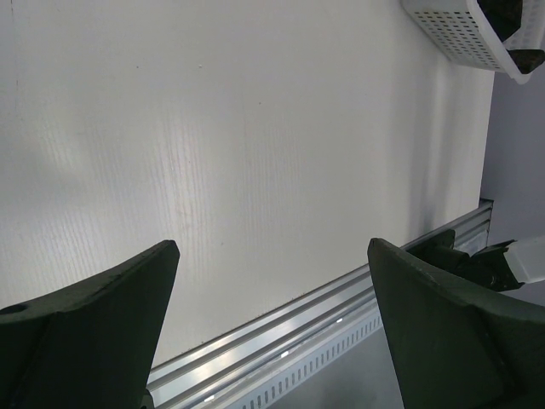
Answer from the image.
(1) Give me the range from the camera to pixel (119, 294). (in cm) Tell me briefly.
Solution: Approximately 9.5 centimetres.
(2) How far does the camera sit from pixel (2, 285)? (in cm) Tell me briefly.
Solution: About 22.7 centimetres from the camera.
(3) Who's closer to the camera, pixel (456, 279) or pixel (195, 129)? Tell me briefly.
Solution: Pixel (456, 279) is in front.
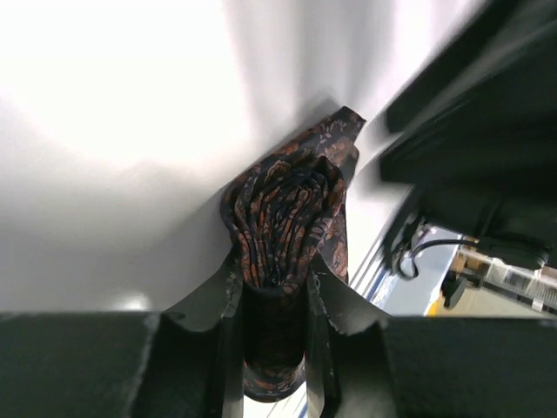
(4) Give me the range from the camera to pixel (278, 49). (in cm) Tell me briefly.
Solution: Approximately 13.7 centimetres.
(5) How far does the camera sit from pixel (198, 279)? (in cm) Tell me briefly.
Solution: About 14.5 centimetres from the camera.
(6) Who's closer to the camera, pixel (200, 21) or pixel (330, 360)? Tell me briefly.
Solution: Pixel (330, 360) is in front.
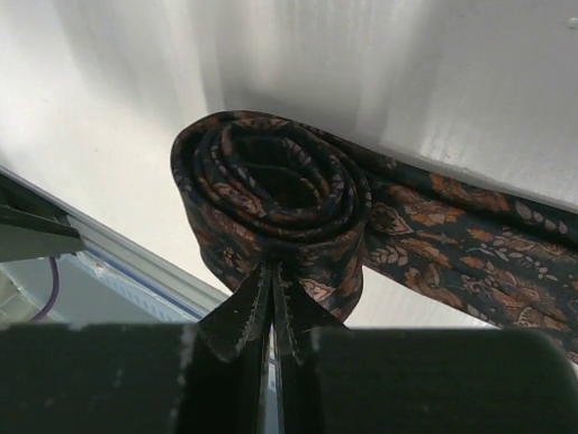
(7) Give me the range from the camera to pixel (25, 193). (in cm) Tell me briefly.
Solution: Approximately 41.7 centimetres.
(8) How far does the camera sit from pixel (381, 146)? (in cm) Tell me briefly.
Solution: About 16.8 centimetres from the camera.
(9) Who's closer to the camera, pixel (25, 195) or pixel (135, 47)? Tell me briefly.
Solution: Pixel (135, 47) is in front.
